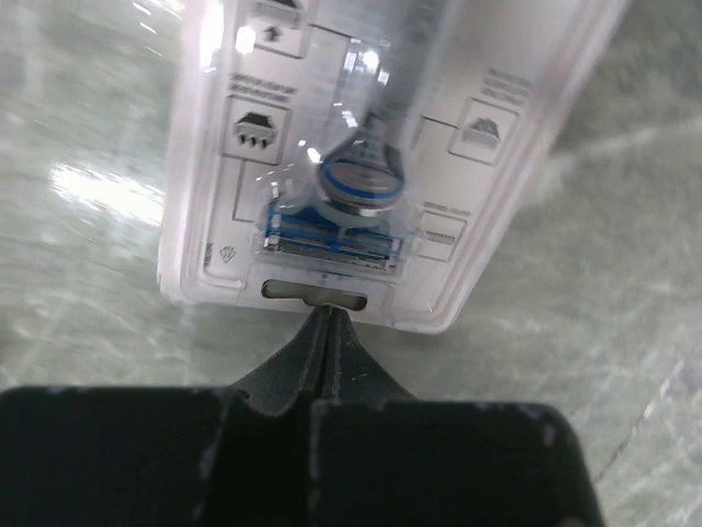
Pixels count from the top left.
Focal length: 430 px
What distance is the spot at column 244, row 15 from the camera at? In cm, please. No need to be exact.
It's about 11 centimeters away.
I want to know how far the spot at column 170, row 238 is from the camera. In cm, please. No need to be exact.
The camera is 13 centimeters from the spot at column 170, row 238.
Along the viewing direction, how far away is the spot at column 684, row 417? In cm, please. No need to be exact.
21 centimeters.
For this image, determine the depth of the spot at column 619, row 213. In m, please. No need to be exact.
Depth: 0.16 meters.
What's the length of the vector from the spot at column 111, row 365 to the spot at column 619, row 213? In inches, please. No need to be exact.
It's about 8 inches.
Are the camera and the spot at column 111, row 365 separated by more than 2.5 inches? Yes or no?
yes
